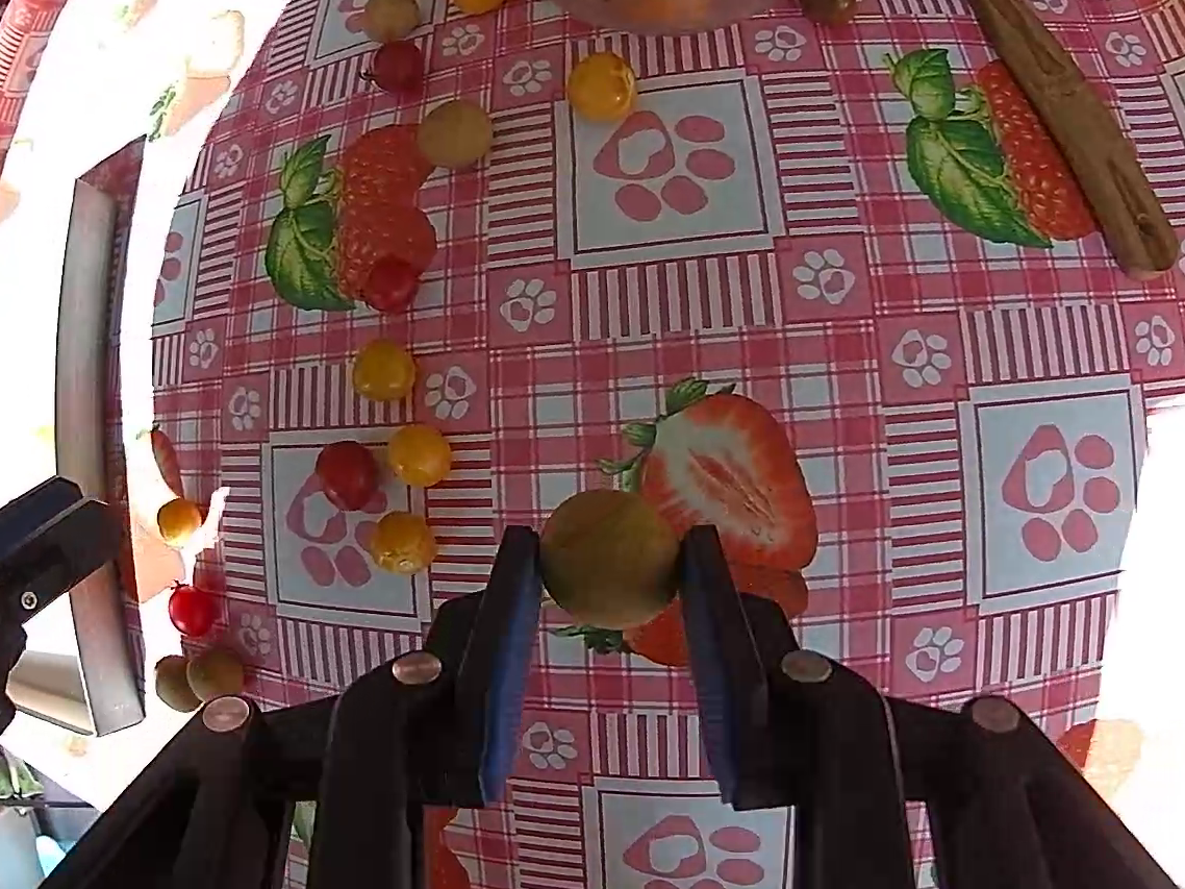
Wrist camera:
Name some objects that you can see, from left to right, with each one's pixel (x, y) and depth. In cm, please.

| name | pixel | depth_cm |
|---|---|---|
| small red tomato | [192, 610] | 21.7 |
| small red tomato | [348, 473] | 20.4 |
| small yellow tomato | [383, 370] | 20.7 |
| small red tomato | [391, 285] | 21.4 |
| small red tomato | [396, 67] | 22.6 |
| small yellow tomato | [400, 542] | 19.7 |
| small yellow tomato | [418, 454] | 20.2 |
| small yellow tomato | [601, 90] | 20.2 |

